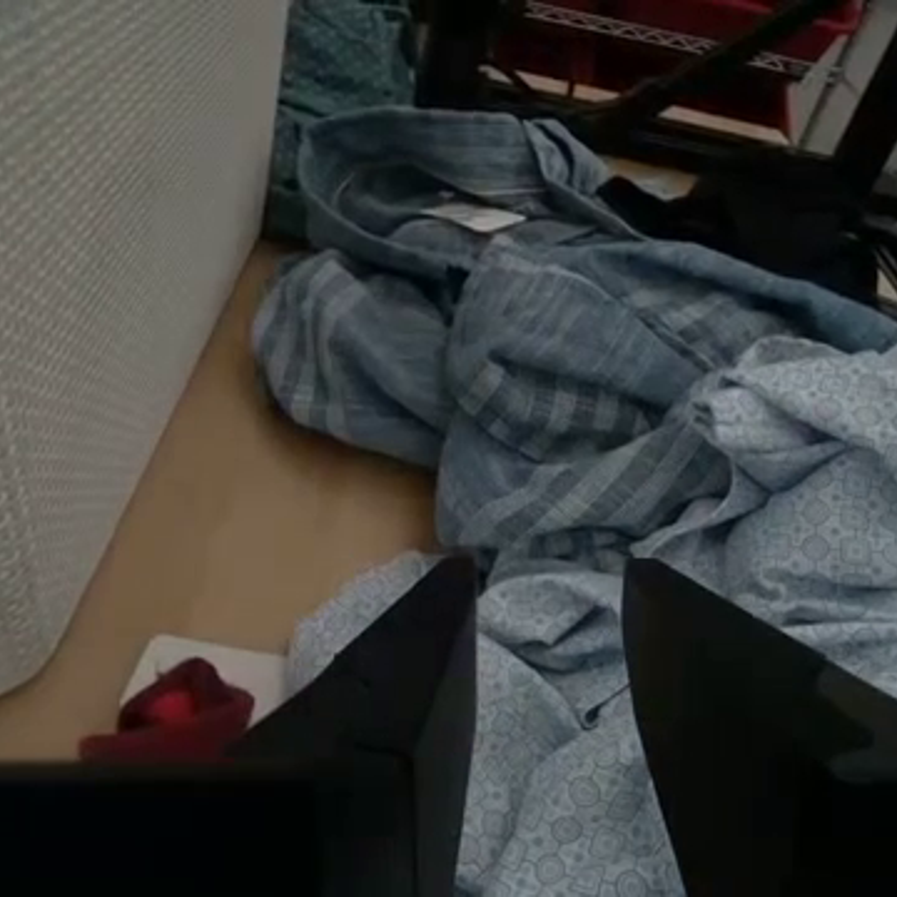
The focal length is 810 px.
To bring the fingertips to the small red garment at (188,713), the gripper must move 9 centimetres to the left, 9 centimetres down and 9 centimetres forward.
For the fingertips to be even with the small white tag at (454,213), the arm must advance 33 centimetres.
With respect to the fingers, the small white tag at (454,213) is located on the left.
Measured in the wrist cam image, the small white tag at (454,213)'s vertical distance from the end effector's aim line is 3 centimetres up.
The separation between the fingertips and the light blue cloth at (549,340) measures 20 centimetres.
